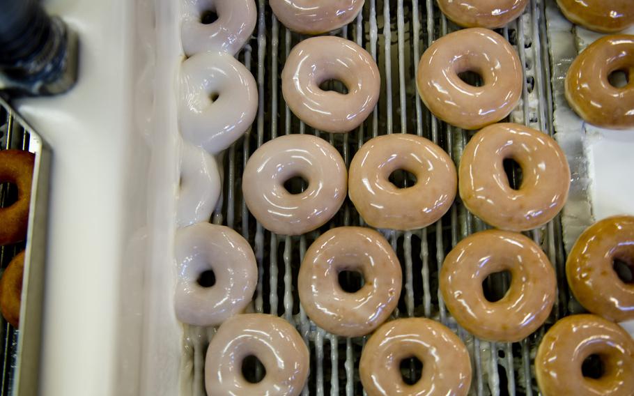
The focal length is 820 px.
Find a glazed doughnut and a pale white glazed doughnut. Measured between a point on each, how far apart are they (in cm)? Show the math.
Glazed doughnut: at (519, 293), depth ≈ 63.6 cm
Pale white glazed doughnut: at (287, 168), depth ≈ 66.0 cm
Offset across the image ≈ 20.6 cm
Depth offset = 66.0 - 63.6 = 2.4 cm
Total distance = √(offset across the image² + depth offset²) = √(20.6² + 2.4²) = 20.7 cm
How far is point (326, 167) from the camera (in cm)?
65.4
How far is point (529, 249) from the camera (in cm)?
64.2
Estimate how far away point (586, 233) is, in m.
0.653
